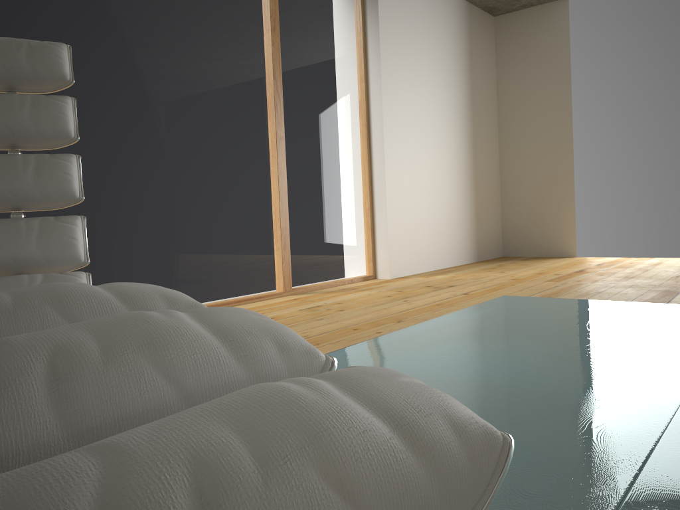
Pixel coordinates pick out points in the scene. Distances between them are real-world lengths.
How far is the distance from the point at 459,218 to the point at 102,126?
11.1 feet

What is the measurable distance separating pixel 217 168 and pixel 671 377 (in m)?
2.48

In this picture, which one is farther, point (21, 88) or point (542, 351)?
point (542, 351)

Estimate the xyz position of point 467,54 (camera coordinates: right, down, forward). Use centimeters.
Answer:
(119, -171, 550)

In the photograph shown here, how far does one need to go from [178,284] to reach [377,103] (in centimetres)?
213

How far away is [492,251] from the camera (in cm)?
588

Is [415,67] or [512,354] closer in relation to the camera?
[512,354]

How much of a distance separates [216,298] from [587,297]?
2.02 metres

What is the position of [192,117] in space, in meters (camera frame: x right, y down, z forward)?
(-0.80, -0.65, 3.21)

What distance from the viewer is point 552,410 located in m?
1.42

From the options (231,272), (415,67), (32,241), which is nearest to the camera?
(32,241)

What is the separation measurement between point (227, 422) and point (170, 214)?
294cm

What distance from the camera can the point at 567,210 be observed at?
5.65 m

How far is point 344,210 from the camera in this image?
4257 mm

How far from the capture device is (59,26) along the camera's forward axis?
264cm

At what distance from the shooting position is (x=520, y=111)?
231 inches

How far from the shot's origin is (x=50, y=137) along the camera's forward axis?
142 centimetres

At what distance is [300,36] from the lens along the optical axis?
3.91 metres

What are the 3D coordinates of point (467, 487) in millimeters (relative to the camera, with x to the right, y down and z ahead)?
(72, 142, 333)

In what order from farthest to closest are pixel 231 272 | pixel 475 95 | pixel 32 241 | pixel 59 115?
1. pixel 475 95
2. pixel 231 272
3. pixel 59 115
4. pixel 32 241

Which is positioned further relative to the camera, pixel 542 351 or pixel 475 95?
pixel 475 95

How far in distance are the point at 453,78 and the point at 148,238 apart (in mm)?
3364

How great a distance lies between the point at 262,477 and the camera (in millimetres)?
253
